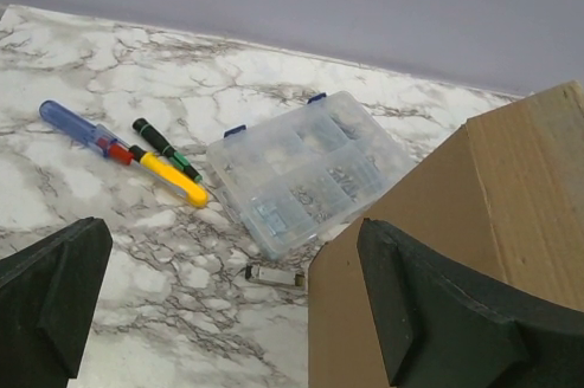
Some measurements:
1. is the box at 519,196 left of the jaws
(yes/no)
no
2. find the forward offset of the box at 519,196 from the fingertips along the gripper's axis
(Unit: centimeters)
5.8 cm
